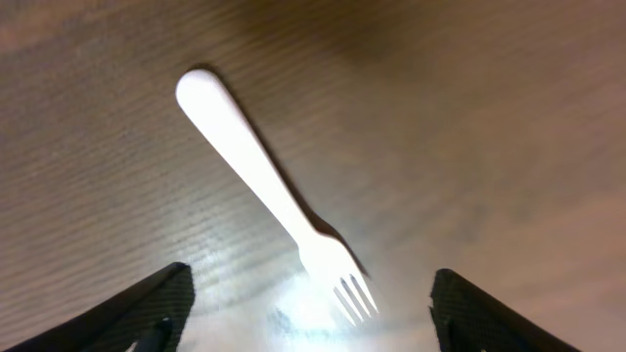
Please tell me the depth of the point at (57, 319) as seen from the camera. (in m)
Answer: Measured from the camera, the point at (57, 319) is 0.183 m away.
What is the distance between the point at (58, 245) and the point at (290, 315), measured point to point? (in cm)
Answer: The straight-line distance between the point at (58, 245) and the point at (290, 315) is 13.7 cm.
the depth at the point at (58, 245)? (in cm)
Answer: The distance from the camera to the point at (58, 245) is 17.2 cm.
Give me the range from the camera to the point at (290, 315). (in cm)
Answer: From where the picture was taken, the point at (290, 315) is about 19.3 cm away.
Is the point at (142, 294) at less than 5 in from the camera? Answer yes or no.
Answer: Yes
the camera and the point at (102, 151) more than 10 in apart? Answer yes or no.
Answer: No
